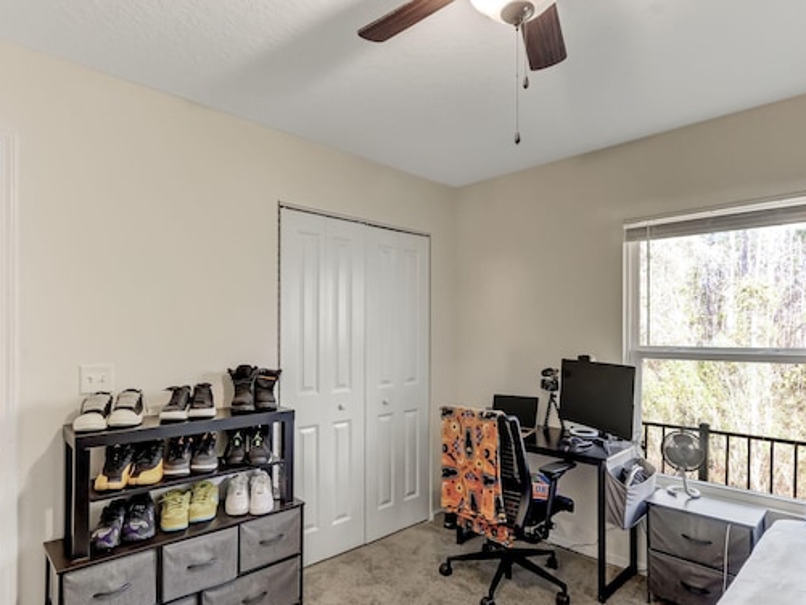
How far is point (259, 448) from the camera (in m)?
2.324
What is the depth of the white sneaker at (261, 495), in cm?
225.0
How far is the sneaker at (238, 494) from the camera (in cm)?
222.5
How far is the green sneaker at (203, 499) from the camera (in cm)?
217.6
